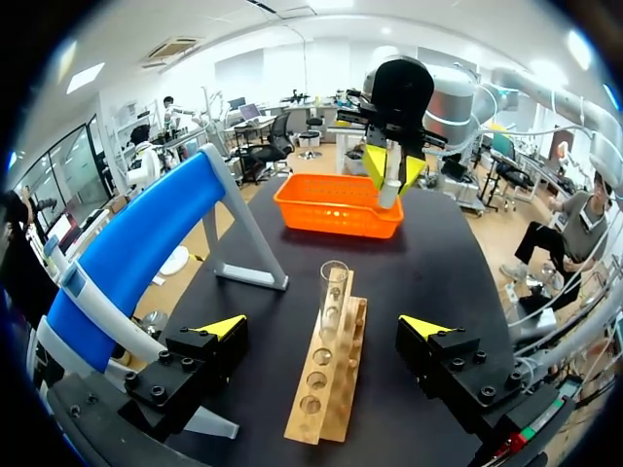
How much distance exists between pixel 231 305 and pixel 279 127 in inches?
88.47

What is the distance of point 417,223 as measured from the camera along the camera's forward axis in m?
0.522

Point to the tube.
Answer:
(333,286)

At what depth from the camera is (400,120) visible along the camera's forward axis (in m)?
0.196

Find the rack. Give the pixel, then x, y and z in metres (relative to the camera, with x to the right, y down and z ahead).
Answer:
(326, 390), at (0.006, 0.157, 0.180)

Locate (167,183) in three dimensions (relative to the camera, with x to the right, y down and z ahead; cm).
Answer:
(-16.1, -6.3, 16.7)

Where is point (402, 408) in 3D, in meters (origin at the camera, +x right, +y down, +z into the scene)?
(0.118, 0.239, 0.211)

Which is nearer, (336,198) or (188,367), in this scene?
(188,367)

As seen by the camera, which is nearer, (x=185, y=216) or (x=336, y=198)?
(x=185, y=216)

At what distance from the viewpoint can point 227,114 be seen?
7.911 feet

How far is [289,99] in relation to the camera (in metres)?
3.522

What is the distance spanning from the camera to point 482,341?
0.868 feet

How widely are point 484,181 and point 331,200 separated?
129.29 inches

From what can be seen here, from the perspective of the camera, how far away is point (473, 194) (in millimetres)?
1751

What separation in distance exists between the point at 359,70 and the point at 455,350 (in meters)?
5.260

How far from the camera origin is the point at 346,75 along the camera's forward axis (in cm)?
355.8

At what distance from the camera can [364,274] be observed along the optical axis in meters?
0.404

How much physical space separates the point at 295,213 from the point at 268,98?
5.412 metres

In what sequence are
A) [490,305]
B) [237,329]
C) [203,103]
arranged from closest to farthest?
[237,329] < [490,305] < [203,103]
